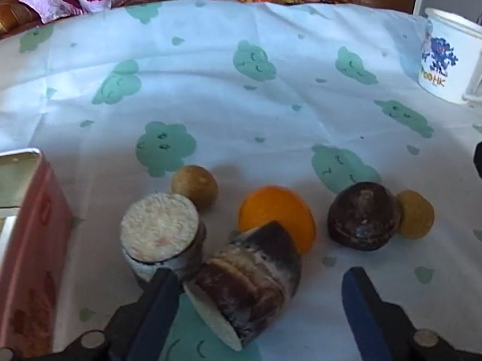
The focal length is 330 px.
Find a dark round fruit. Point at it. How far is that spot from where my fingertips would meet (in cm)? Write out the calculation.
Where the fingertips would meet: at (260, 276), depth ≈ 13.1 cm
Dark round fruit: at (364, 217), depth ≈ 16.4 cm
Forward = object depth - fingertip depth = 16.4 - 13.1 = 3.3 cm
Right of the fingertips ≈ 5.3 cm
Down from the fingertips ≈ -2.1 cm
Straight-line distance = √(forward² + right² + down²) = √(3.3² + 5.3² + (-2.1)²) = 6.6 cm
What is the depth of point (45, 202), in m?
0.140
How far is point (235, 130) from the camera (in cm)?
25.2
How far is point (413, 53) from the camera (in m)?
0.392
